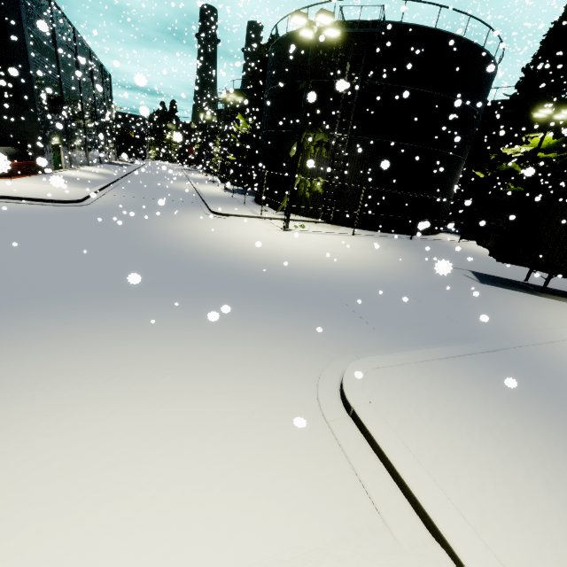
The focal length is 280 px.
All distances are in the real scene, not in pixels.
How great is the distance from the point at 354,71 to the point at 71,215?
18443mm

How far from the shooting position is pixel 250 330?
6531 millimetres

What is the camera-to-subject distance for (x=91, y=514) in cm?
290

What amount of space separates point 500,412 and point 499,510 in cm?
200

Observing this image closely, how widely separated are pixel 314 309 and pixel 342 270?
4.20 meters

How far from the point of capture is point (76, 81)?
1351 inches

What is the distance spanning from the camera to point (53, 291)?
6.93 m

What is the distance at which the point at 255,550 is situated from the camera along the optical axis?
2.80m

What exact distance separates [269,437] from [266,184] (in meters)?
23.2

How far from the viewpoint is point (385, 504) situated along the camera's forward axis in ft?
10.9

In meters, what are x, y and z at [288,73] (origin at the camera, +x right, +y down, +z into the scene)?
(0.35, -15.27, 20.58)

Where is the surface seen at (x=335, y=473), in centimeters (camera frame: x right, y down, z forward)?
(67, 245, 366)

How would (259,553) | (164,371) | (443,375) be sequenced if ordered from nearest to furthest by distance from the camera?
(259,553) < (164,371) < (443,375)

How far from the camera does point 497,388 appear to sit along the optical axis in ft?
17.6

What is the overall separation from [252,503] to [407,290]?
9.16 m

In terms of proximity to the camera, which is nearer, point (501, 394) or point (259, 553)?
point (259, 553)

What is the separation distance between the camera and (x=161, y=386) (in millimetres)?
4590

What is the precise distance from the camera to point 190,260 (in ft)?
33.5

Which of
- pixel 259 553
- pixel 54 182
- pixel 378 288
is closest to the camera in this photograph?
pixel 259 553

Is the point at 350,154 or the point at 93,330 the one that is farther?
the point at 350,154

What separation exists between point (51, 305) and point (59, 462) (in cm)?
428

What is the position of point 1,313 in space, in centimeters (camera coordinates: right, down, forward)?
(-579, 61, 581)

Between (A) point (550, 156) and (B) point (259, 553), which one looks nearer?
(B) point (259, 553)
